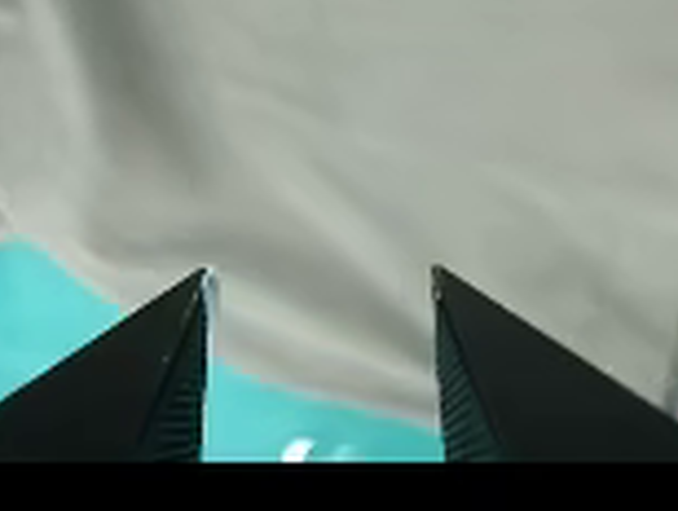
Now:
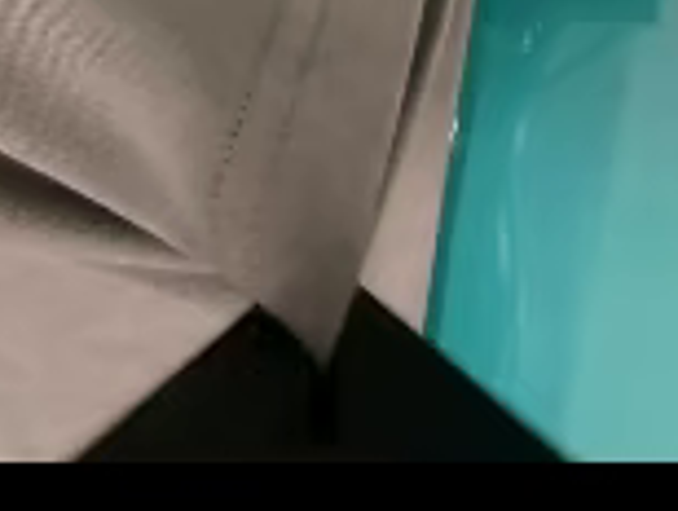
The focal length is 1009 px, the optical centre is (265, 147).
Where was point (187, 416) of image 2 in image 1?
on the gripper
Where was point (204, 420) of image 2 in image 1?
on the gripper
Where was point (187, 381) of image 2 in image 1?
on the gripper
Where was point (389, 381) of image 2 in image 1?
on the gripper
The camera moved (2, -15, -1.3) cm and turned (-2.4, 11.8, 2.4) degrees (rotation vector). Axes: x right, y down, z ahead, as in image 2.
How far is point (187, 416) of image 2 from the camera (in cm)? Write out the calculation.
Same point in image 1: it moves with the camera, so can't triangulate
Depth by eye ≈ 11.3 cm
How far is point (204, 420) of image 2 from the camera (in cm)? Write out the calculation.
Same point in image 1: it moves with the camera, so can't triangulate
Depth by eye ≈ 11.2 cm
